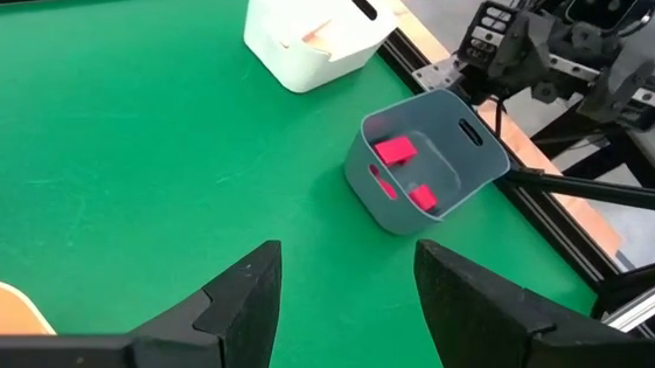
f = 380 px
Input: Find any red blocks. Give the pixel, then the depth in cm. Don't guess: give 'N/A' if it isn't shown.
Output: (395, 151), 49.9 centimeters
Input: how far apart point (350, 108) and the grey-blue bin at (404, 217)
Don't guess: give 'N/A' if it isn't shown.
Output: Approx. 20.4 centimeters.
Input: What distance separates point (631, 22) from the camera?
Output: Approx. 33.6 centimeters.
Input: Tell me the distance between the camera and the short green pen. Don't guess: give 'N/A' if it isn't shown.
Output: N/A
